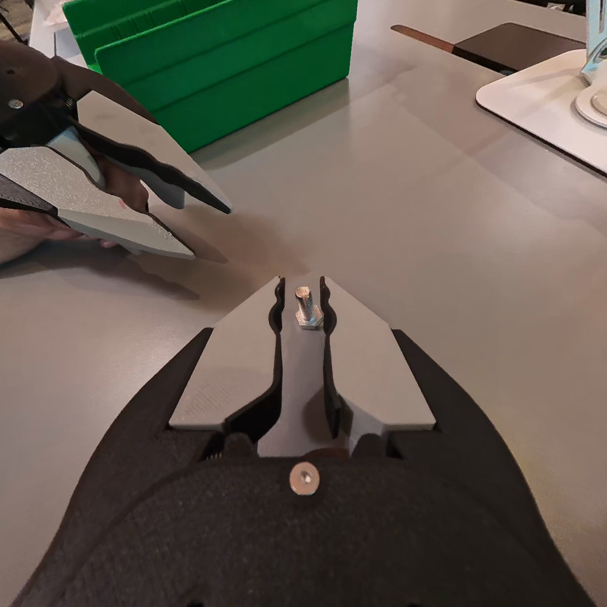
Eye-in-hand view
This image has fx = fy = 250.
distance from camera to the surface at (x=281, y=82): 297 millimeters
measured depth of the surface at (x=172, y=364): 79 millimeters
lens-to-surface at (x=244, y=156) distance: 287 millimeters
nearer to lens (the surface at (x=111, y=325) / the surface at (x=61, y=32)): the surface at (x=111, y=325)
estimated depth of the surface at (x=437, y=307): 174 millimeters
